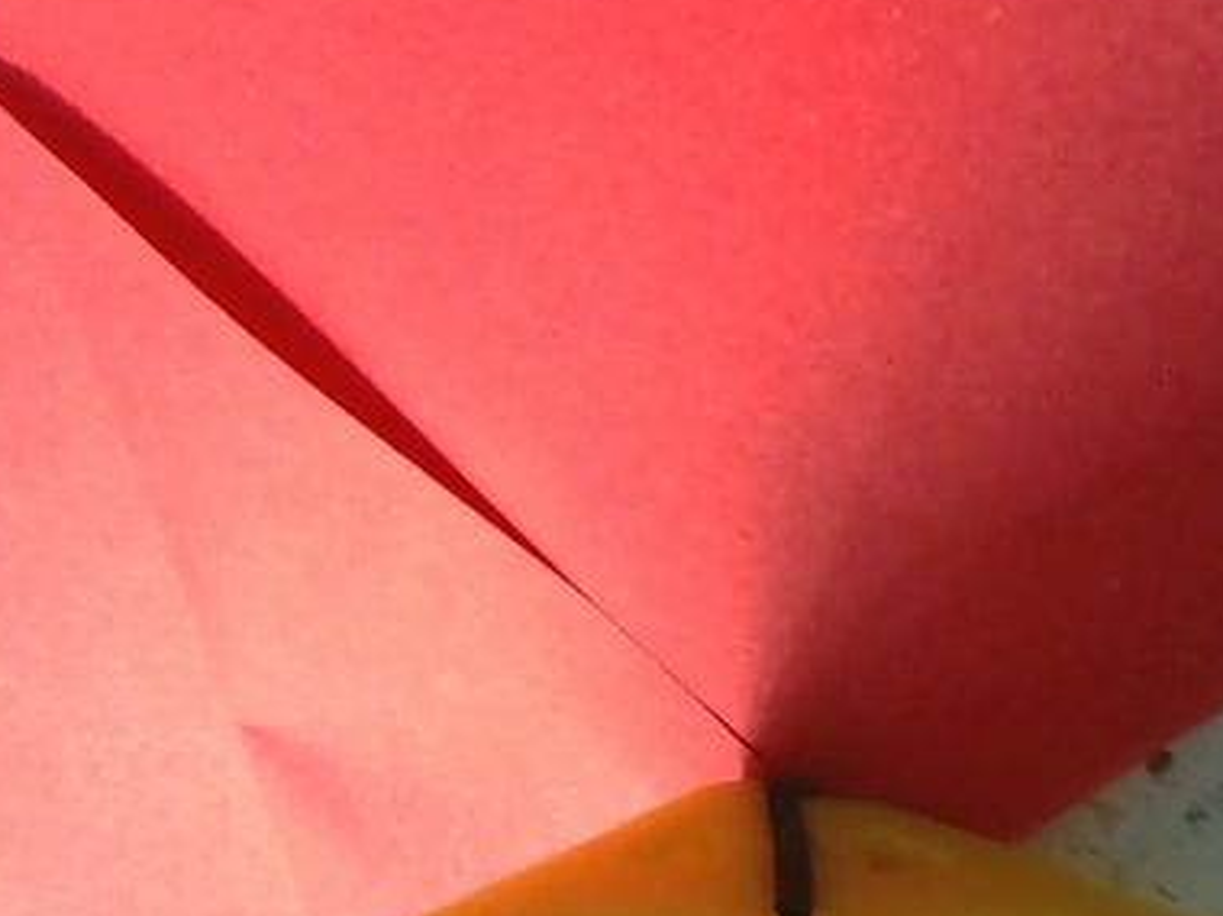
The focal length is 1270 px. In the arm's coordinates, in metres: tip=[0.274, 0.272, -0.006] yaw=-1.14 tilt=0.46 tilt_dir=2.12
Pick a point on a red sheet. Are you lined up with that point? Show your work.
Red sheet: pixel (995, 137)
Spot straight below the gripper: (807, 846)
Error right in the picture ≈ 0.012 m
Error up in the picture ≈ 0.056 m
Picture right, in the arm's axes = (cos(yaw), sin(yaw)) = (cos(-1.14), sin(-1.14)) = (0.418, -0.909)
Picture up, in the arm's axes = (-sin(yaw), cos(yaw)) = (0.909, 0.418)
Move = error right × picture right + error up × picture up = 0.012 × (0.418, -0.909) + 0.056 × (0.909, 0.418) = (0.056, 0.012) m
Goal = tip + move = (0.274, 0.272) + (0.056, 0.012) = (0.330, 0.284) m
Distance to move = √(0.056² + 0.012²) = 0.057 m
Lined up (within 0.02 m)? 0.057 ≥ 0.02, so no
